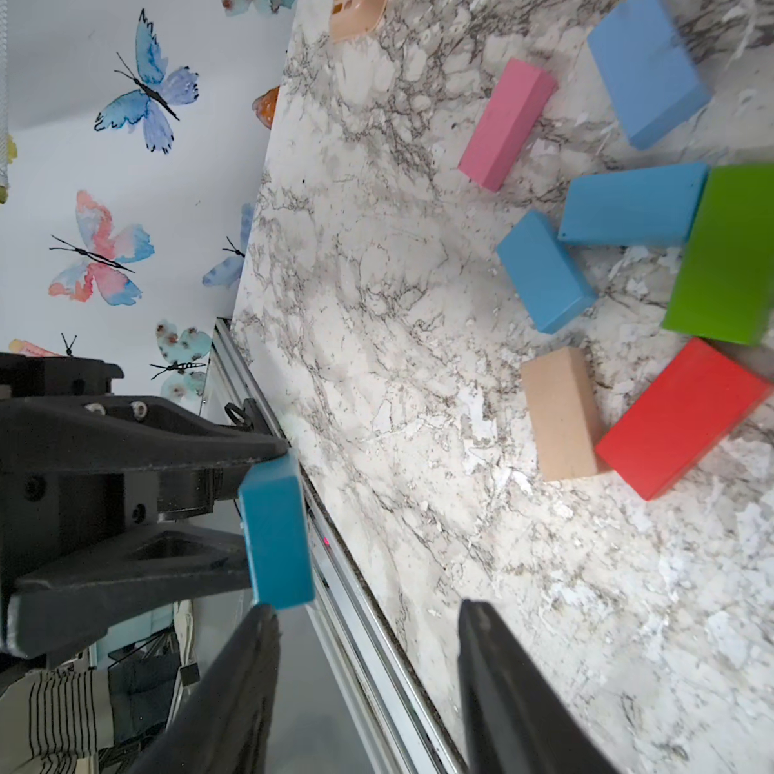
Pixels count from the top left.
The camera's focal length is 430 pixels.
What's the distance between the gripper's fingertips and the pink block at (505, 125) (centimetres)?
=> 25.8 centimetres
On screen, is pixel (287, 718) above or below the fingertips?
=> below
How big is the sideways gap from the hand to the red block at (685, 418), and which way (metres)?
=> 0.129 metres right
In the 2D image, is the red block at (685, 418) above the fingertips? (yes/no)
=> yes
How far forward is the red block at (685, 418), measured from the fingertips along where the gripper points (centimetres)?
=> 8.7 centimetres
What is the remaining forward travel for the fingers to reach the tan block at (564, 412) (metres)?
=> 0.124 metres
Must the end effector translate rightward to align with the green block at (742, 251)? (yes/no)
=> yes
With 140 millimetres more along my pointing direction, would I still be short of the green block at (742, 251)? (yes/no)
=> no
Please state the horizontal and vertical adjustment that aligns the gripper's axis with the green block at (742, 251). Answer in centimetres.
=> 14.0 centimetres right and 5.7 centimetres up
